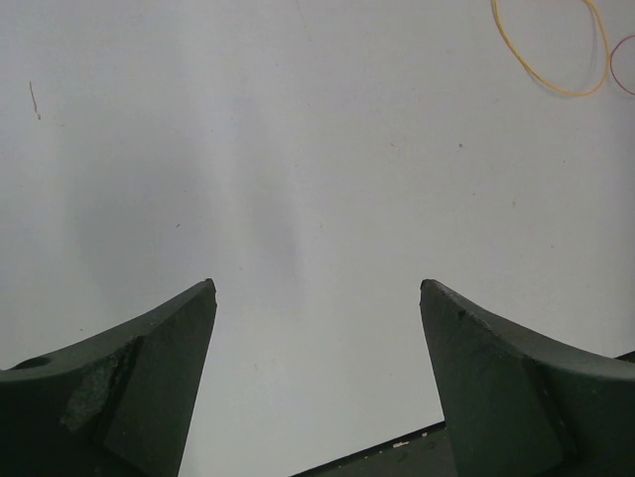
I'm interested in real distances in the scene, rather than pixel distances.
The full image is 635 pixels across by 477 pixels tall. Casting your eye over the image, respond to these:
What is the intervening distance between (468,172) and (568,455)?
0.33 meters

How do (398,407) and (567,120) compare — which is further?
(567,120)

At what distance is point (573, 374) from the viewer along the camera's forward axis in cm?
6.1

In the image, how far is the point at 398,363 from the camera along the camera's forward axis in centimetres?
34.4

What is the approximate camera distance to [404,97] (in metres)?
0.34

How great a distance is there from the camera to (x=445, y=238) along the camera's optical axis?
35.6 centimetres

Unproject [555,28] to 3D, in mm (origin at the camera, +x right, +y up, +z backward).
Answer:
(238, 217, -390)

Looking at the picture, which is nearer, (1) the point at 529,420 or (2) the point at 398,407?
(1) the point at 529,420

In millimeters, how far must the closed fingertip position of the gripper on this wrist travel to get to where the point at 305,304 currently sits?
172

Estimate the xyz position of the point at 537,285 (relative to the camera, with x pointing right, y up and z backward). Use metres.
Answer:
(0.218, -0.044, -0.389)

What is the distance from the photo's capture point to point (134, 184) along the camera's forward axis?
0.28 m

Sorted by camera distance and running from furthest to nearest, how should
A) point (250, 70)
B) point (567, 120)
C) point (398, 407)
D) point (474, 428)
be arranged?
point (567, 120) > point (398, 407) > point (250, 70) > point (474, 428)

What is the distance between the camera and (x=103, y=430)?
0.240 ft

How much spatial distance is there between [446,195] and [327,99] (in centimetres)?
13.8

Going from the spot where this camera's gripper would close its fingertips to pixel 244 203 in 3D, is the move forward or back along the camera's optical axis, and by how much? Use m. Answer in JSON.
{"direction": "forward", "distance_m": 0.153}

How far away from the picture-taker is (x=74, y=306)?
0.27 m

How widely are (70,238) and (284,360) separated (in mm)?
181

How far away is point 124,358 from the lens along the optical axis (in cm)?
8.1

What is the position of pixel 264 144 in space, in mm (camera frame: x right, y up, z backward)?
(-45, 77, -306)

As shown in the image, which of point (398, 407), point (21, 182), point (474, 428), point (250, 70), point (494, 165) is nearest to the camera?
point (474, 428)

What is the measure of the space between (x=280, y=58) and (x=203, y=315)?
9.62 inches

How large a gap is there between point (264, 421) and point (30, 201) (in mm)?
234

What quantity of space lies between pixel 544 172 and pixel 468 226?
0.347ft

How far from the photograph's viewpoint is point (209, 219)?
294 millimetres

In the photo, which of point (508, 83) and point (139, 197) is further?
point (508, 83)

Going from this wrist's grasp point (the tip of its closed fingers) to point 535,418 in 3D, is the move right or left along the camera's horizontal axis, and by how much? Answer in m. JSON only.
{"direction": "right", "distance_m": 0.041}

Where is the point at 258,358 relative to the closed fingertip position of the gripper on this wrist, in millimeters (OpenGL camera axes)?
(-48, -75, -158)
